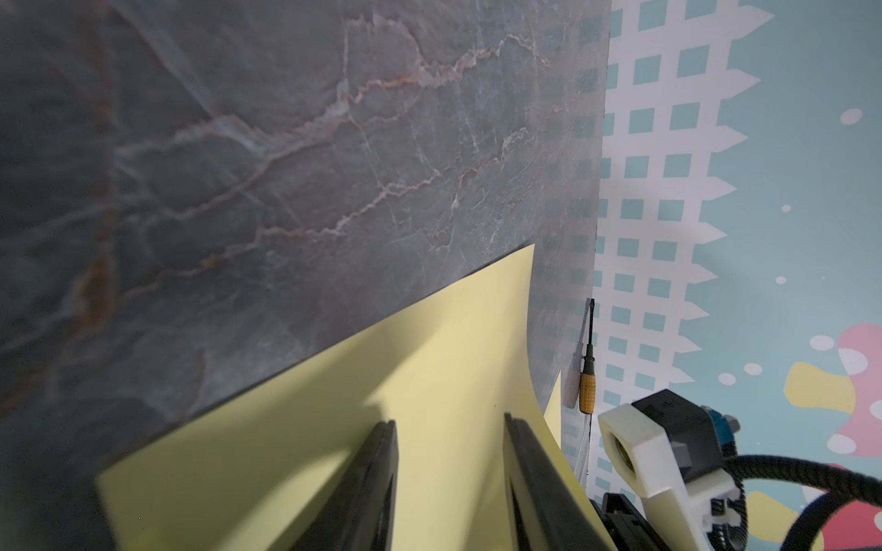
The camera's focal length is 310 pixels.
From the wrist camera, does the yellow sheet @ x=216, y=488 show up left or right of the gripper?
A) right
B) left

B) left

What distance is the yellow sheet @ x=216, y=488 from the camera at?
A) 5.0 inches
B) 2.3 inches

B) 2.3 inches

